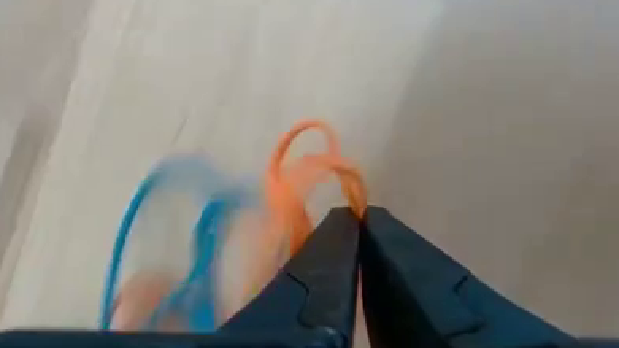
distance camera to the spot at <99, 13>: 14.2 centimeters
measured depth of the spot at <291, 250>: 14.7 centimeters
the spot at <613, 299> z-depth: 13.3 centimeters
